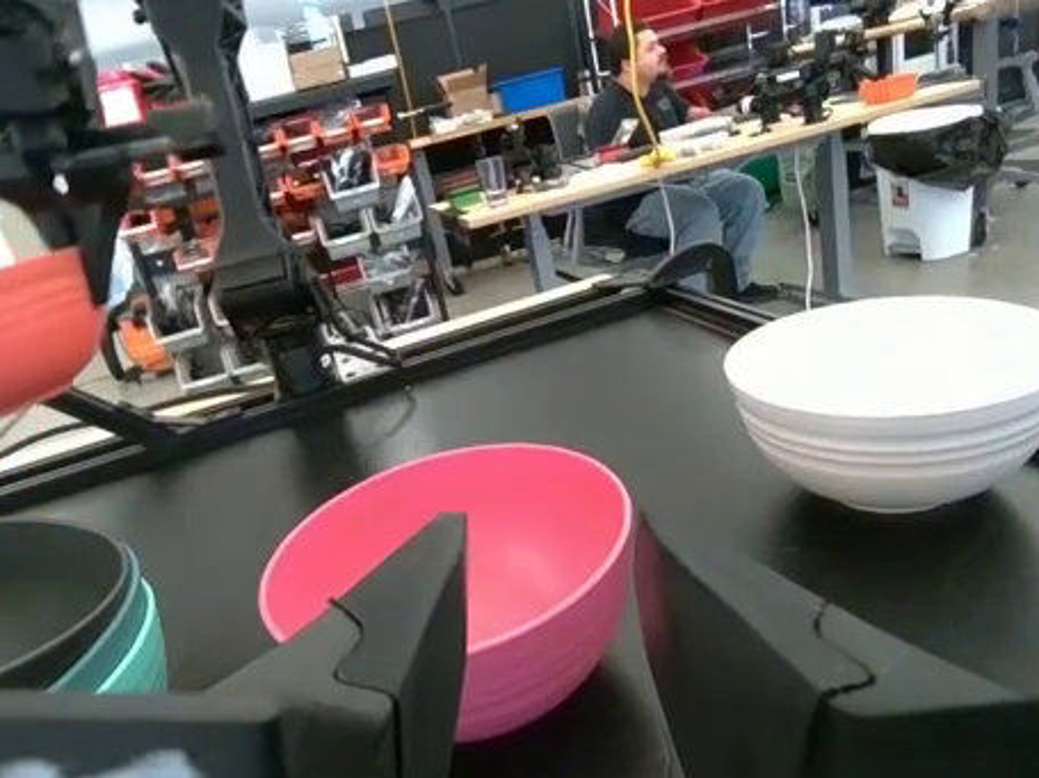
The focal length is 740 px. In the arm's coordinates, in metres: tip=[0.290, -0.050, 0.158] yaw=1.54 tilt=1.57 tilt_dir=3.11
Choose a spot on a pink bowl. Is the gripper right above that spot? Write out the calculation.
Pink bowl: pixel (544, 503)
Where the gripper would land: below the picture
Error right in the picture: about -0.006 m
Error up in the picture: about 0.209 m
Picture right, in the arm's axes = (cos(yaw), sin(yaw)) = (cos(1.54), sin(1.54)) = (0.031, 1.000)
Picture up, in the arm's axes = (-sin(yaw), cos(yaw)) = (-1.000, 0.031)
Move = error right * picture right + error up * picture up = -0.006 * (0.031, 1.000) + 0.209 * (-1.000, 0.031) = (-0.209, 0.000) m
New position = tip + move = (0.290, -0.050) + (-0.209, 0.000) = (0.081, -0.050) m
Length of the move = sqrt((-0.209)^2 + 0.000^2) = 0.209 m
Lined up (within 0.02 m)? 0.209 >= 0.02, so no
